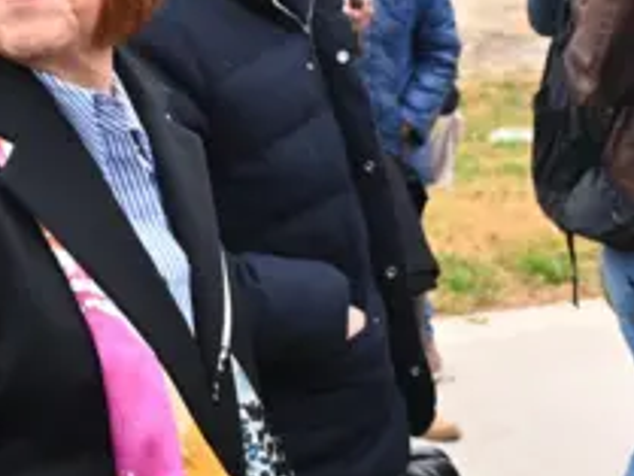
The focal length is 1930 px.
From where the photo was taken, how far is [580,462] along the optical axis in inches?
220

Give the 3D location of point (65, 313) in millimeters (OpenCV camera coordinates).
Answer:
(-249, 75, 1897)

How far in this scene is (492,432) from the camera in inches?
230

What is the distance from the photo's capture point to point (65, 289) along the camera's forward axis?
191 cm

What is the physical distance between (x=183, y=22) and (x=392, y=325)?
62 cm

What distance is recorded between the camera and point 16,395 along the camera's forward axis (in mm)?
1883

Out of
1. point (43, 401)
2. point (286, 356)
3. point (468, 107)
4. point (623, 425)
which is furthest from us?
point (468, 107)

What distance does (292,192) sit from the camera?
9.01ft

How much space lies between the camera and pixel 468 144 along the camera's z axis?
1142 centimetres

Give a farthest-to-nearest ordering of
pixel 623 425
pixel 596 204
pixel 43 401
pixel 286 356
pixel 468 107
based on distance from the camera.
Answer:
pixel 468 107, pixel 623 425, pixel 596 204, pixel 286 356, pixel 43 401

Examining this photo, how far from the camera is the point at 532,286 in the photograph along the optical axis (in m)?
7.70

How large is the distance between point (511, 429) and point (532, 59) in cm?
943

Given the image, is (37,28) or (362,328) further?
(362,328)

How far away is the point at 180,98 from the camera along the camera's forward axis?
104 inches

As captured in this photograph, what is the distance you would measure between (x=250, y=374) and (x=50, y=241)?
0.38 meters

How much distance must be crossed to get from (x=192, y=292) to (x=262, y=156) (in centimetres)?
68

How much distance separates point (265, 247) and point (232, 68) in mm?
258

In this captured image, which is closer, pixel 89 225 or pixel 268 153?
pixel 89 225

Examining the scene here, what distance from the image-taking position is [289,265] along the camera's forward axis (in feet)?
8.04

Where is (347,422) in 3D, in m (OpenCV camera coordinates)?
(0.04, 0.26, 2.71)

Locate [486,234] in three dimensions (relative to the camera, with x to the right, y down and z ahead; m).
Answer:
(0.74, -0.01, 8.53)

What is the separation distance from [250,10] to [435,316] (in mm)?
4636
